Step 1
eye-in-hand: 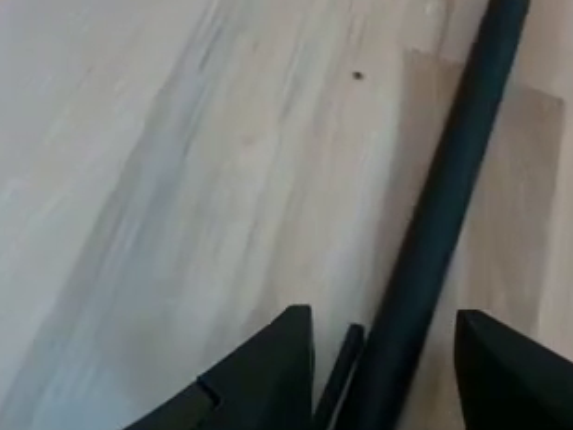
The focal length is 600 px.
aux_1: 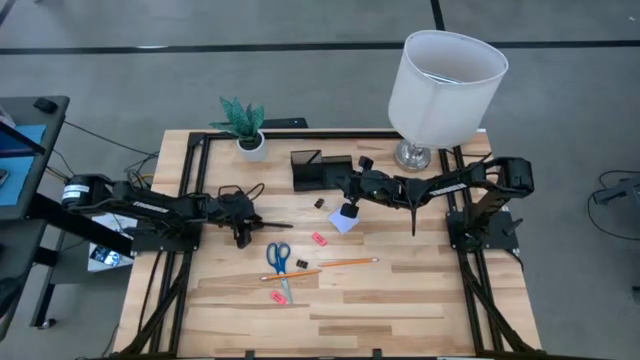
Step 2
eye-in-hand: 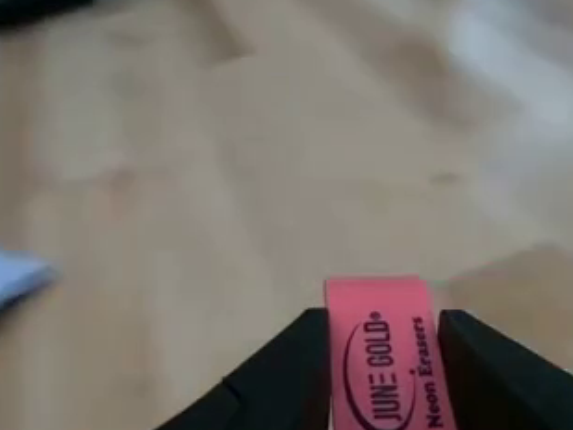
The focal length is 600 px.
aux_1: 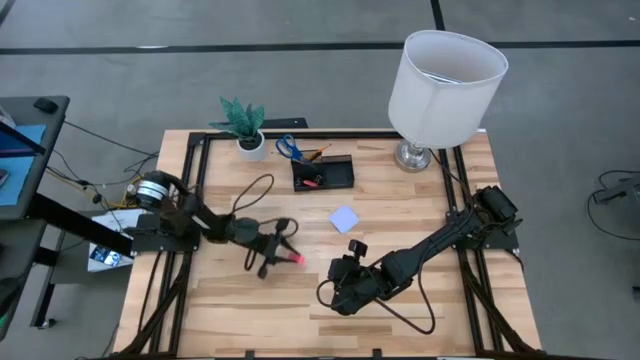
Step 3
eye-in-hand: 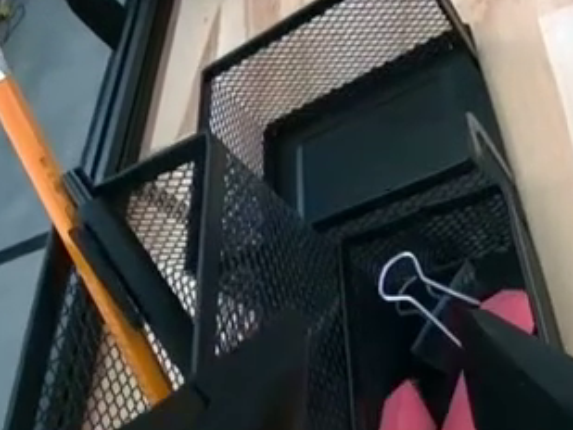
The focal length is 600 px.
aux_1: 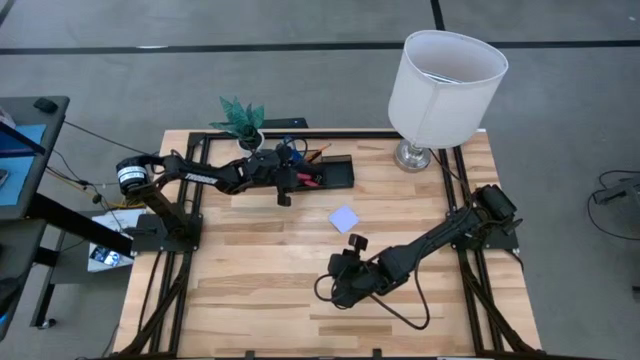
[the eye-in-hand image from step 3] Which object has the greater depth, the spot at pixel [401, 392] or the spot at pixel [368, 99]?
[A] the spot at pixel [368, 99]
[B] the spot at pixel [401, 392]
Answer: A
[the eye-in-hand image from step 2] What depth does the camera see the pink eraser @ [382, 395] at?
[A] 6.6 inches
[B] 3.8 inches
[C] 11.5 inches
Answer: B
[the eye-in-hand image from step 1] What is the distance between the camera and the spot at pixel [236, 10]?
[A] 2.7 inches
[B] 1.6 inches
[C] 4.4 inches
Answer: C
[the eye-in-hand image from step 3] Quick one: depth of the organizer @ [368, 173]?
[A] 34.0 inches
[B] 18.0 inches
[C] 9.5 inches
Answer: C
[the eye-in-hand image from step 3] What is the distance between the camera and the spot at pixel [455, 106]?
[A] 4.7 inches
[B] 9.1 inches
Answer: B
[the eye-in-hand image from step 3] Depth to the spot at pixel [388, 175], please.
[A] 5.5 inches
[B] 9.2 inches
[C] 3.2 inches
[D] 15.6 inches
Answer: B
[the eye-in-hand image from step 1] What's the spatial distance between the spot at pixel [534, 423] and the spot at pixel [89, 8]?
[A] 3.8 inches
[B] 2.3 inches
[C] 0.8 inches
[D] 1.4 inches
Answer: A
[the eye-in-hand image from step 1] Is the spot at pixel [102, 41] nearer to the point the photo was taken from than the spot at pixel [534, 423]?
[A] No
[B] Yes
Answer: A
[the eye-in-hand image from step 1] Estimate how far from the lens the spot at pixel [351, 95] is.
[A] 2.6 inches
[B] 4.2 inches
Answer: B
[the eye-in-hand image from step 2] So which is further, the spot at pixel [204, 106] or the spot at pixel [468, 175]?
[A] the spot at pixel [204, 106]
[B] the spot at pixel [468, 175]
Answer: A
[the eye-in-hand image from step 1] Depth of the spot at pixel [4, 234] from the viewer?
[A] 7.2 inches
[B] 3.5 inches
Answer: B
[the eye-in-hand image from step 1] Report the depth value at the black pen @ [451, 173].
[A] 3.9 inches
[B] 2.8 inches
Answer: A
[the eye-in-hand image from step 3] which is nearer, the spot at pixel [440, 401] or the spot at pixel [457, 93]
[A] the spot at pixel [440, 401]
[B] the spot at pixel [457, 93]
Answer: A
